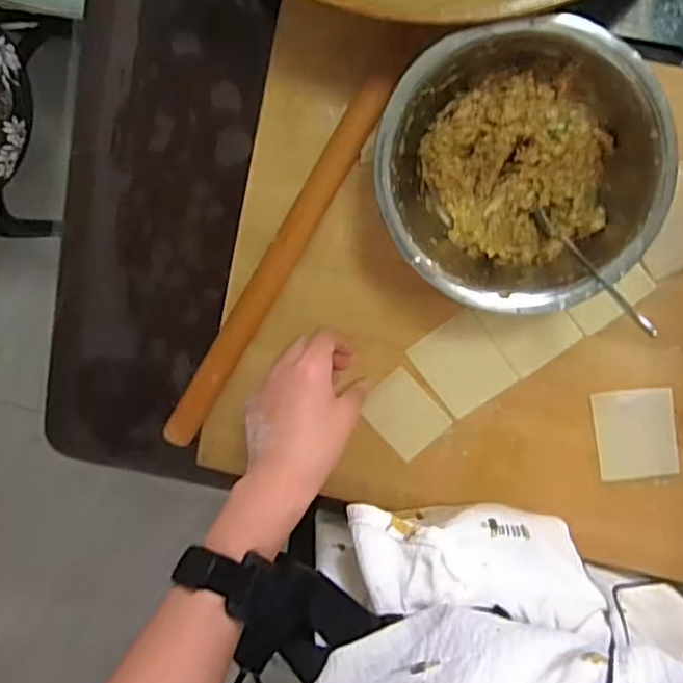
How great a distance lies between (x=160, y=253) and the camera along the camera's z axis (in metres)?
0.566

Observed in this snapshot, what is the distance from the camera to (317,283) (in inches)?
21.22

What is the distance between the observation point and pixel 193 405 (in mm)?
553

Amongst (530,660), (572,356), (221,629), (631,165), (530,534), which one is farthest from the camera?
(572,356)

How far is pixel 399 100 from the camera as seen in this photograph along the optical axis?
40.9 cm

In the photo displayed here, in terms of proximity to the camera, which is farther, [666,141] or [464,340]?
[464,340]

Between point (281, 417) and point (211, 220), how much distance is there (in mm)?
193

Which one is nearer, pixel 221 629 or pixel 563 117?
pixel 221 629

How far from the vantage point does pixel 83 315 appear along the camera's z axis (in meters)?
0.595

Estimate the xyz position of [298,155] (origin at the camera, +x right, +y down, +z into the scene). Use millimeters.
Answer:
(-34, -154, 510)

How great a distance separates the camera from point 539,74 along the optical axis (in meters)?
0.444

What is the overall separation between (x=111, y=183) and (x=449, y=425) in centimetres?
35.9

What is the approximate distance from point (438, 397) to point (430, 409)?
12 millimetres

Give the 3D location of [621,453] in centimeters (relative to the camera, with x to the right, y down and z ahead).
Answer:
(23.7, 9.1, 54.8)

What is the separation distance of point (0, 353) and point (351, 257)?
1401 millimetres

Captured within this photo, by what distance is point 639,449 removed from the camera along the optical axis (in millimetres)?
545

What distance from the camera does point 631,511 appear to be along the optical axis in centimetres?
56.1

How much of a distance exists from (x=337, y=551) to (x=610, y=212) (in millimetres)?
347

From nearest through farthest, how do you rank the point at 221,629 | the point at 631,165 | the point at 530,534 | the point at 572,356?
the point at 221,629 → the point at 631,165 → the point at 530,534 → the point at 572,356

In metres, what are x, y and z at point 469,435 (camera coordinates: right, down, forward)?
(0.111, 0.076, 0.557)

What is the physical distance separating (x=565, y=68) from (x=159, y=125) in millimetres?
336

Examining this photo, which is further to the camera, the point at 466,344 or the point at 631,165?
the point at 466,344

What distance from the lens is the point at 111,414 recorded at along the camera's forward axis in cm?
60.8
